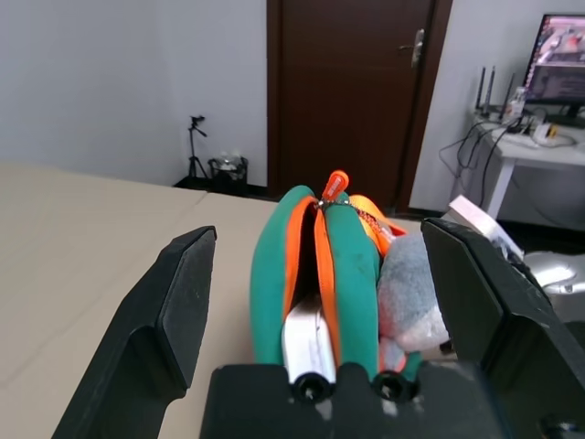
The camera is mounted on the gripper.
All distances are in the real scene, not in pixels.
spatial distance the spot at pixel (352, 57) to the spot at pixel (406, 202): 0.95 m
camera-to-spot at pixel (462, 206) distance: 0.29 m
the spot at pixel (462, 206) / the spot at pixel (205, 106) distance: 2.27 m
camera range to the spot at pixel (352, 57): 2.00 m
closer one (the spot at pixel (73, 140), the spot at pixel (206, 48)): the spot at pixel (73, 140)
